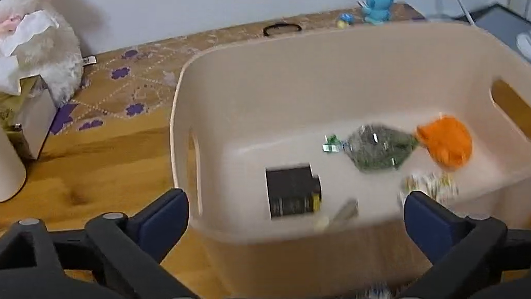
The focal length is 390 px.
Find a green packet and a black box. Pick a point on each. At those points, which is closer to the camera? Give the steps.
Green packet: pixel (378, 146), depth ≈ 36.9 cm
Black box: pixel (293, 192), depth ≈ 31.6 cm
Compare the depths: 31.6 < 36.9
Closer: black box
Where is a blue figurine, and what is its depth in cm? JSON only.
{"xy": [378, 2], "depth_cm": 61.4}
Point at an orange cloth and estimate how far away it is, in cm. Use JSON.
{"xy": [446, 140], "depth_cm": 37.4}
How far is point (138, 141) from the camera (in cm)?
41.3
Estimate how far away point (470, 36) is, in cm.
36.7
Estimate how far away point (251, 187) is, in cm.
35.9
